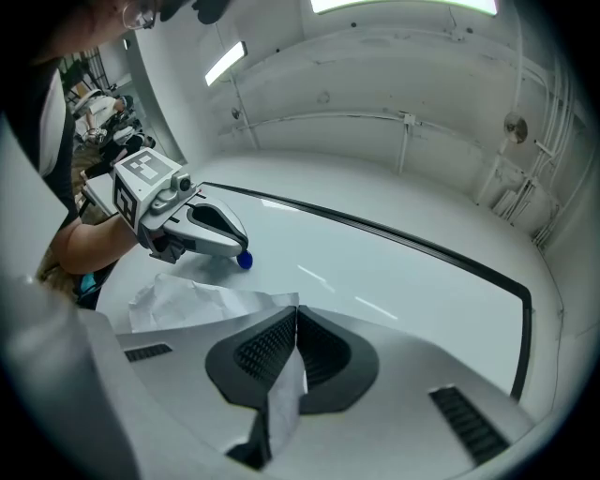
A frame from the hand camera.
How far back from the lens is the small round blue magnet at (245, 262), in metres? 0.189 m
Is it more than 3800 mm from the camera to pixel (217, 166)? No
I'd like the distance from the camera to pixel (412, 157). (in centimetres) 96.0 cm
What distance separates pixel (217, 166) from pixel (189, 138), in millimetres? 1412 mm
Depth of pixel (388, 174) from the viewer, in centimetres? 105.7 cm
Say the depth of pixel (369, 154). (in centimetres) 121.5 cm
